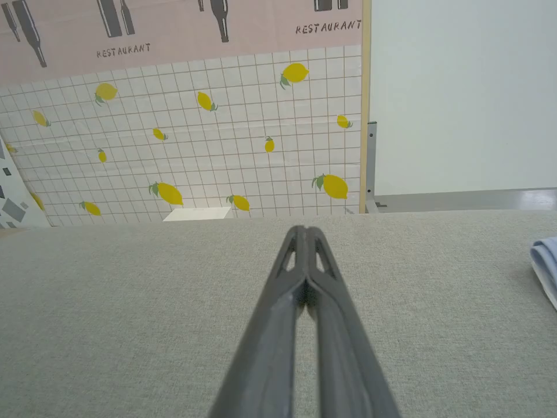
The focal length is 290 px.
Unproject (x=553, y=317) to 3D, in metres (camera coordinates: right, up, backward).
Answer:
(0.246, -0.097, -0.235)

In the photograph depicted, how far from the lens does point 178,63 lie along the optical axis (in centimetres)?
84.8

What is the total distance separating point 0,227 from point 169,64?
43.64 inches

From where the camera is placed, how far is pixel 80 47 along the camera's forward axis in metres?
0.864

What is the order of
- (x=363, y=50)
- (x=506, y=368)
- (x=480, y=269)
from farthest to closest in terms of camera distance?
(x=363, y=50), (x=480, y=269), (x=506, y=368)

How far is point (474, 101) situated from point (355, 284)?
37.57 inches

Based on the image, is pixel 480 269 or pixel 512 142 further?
pixel 512 142

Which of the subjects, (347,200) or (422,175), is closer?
(347,200)

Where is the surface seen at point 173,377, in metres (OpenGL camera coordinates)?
(-0.085, -0.138, -0.237)

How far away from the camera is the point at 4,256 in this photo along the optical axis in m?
0.469

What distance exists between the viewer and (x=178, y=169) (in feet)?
3.313

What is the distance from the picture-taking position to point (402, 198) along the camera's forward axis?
1.126 meters

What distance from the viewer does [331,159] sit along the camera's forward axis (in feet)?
2.979

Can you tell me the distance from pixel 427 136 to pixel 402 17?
392mm

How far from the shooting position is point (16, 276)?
1.317 feet

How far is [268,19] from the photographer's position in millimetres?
764

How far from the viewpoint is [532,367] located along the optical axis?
20.0 cm

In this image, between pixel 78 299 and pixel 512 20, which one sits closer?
pixel 78 299

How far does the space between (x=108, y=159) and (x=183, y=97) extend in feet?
1.233

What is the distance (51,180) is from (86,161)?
0.193m

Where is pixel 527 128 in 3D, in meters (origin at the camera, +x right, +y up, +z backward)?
(0.869, 0.281, -0.927)

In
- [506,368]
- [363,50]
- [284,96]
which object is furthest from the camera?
[284,96]

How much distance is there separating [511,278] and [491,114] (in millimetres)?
899
